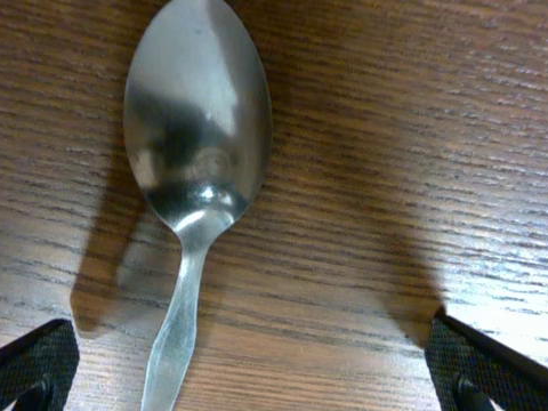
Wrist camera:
How far off is the spoon at pixel (196, 126) from whoever took this picture? [centimetres] Round it. Tell me briefly.
Answer:
That's 7 centimeters.
How far off is point (453, 275) from whoever took this picture? [centimetres] Round it. Tell me briefly.
Answer:
That's 9 centimeters.
How far off is point (297, 174) from whoever took this picture? [centimetres] Round it. Tell me briefly.
Answer:
That's 8 centimeters.
How far off is point (507, 239) from whoever took this picture? [centimetres] Round it. Tell me briefly.
Answer:
That's 9 centimeters.
How far off is point (30, 137) from whoever took this picture? [centimetres] Round it. Tell me briefly.
Answer:
That's 8 centimeters.
How far off is point (486, 96) from whoever took this picture? [centimetres] Round it. Tell me briefly.
Answer:
That's 7 centimeters.
